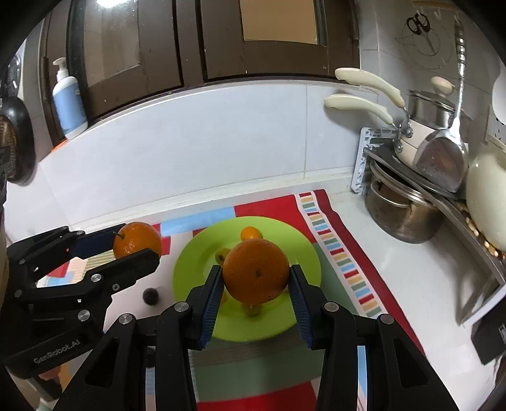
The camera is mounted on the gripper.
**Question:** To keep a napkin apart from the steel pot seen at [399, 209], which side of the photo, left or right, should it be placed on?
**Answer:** Left

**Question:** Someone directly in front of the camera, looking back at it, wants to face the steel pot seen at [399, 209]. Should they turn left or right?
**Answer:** Left

